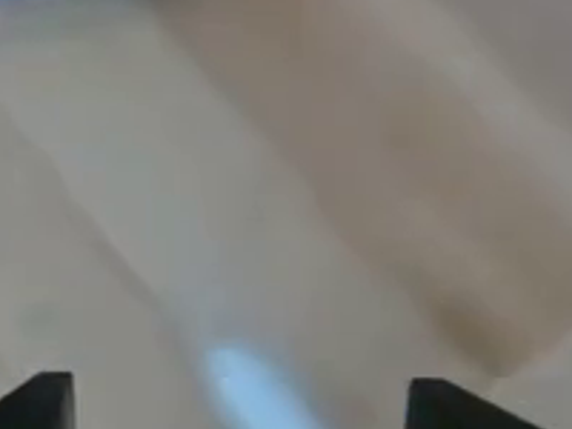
Estimate the camera's range to the spot at <404, 153>. -> 19.7 cm
From the camera, how far is the spot at <378, 155>? -> 19.8 cm
If I'm looking through this camera, how far away is the spot at <304, 195>? -> 20.3 cm
Distance of the spot at <304, 195> relative to the spot at <290, 261>? -> 1.5 cm
The spot at <118, 310> to the spot at <404, 153>, how far? -> 7.5 cm
Can you tell if the spot at <118, 310> is more than 32 cm away from the camera? -> no
